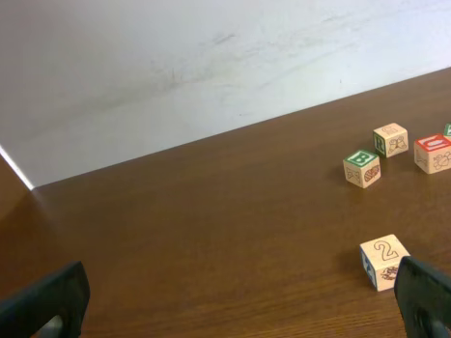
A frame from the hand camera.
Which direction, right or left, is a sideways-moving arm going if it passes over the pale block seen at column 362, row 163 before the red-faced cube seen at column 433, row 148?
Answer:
right
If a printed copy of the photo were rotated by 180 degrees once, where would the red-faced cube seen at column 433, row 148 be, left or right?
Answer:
left
